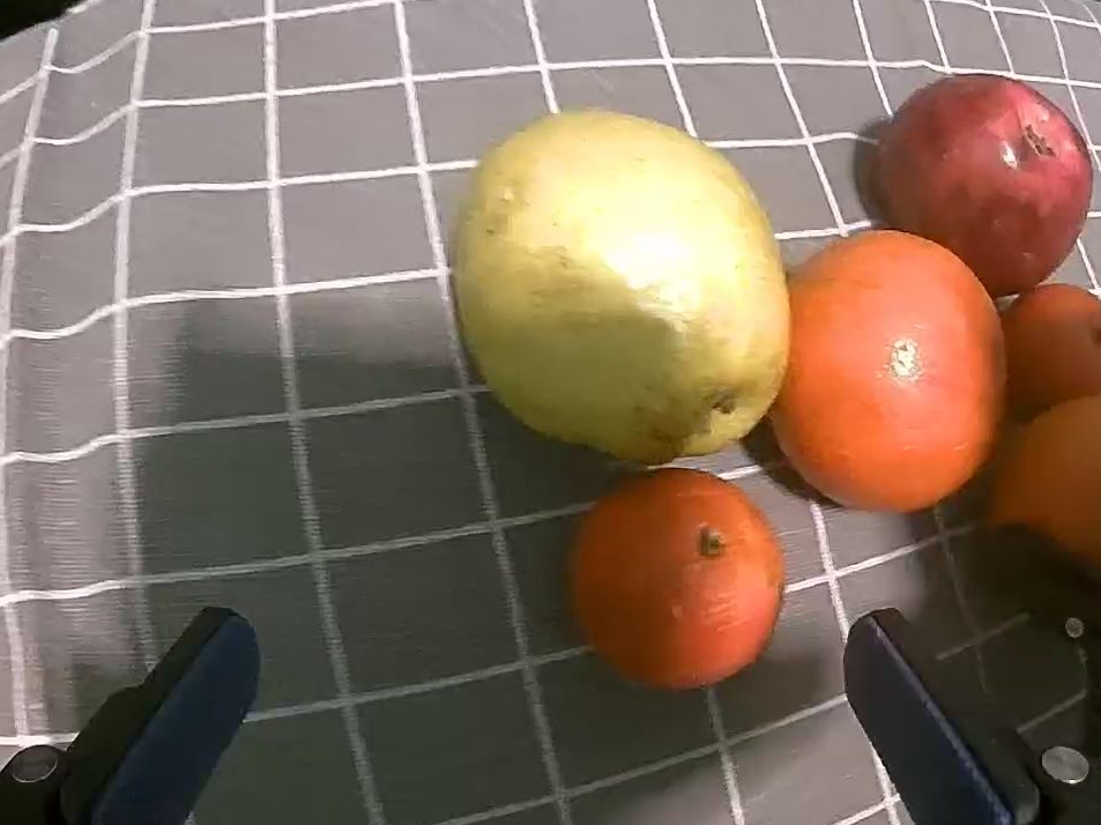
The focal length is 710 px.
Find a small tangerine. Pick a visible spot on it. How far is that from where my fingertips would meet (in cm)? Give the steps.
Where the fingertips would meet: pixel (546, 592), depth ≈ 13.1 cm
Small tangerine: pixel (677, 577), depth ≈ 12.5 cm
Ahead = object depth - fingertip depth = 12.5 - 13.1 = -0.6 cm
Right of the fingertips ≈ 2.4 cm
Down from the fingertips ≈ -0.4 cm
Total distance = √(ahead² + right² + down²) = √((-0.6)² + 2.4² + (-0.4)²) = 2.5 cm
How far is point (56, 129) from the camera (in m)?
0.16
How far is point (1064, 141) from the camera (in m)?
0.15
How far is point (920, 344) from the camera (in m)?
0.13
